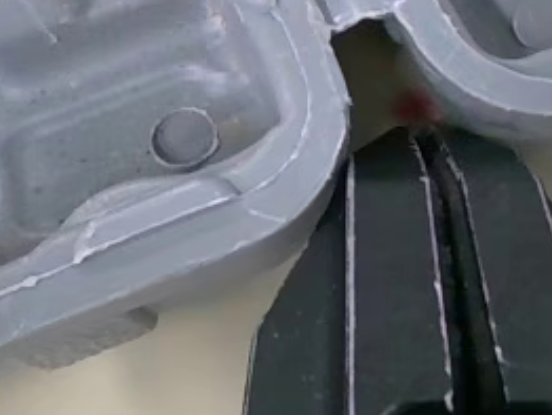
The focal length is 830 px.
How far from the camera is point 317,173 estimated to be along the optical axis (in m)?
0.078

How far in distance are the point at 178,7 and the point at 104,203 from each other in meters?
0.033

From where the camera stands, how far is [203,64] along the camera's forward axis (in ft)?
0.343

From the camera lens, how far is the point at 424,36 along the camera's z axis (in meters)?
0.082

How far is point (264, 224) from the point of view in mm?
76

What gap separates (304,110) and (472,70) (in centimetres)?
1.7

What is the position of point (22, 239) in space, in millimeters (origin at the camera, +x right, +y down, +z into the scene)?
(-29, 3, 101)

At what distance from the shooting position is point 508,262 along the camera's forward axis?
7.0cm

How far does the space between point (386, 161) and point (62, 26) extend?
42 millimetres

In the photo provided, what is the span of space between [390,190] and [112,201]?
0.089 feet

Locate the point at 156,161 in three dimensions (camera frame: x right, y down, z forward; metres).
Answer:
(-0.014, -0.006, 0.102)

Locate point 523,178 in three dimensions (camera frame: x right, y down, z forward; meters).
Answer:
(0.025, -0.003, 0.083)

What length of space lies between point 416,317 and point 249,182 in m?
0.021

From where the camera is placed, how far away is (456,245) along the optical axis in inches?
3.03

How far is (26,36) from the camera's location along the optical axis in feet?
0.327

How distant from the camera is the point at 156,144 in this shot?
4.04 inches

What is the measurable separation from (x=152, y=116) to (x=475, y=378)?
55 mm

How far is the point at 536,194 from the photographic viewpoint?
0.265ft
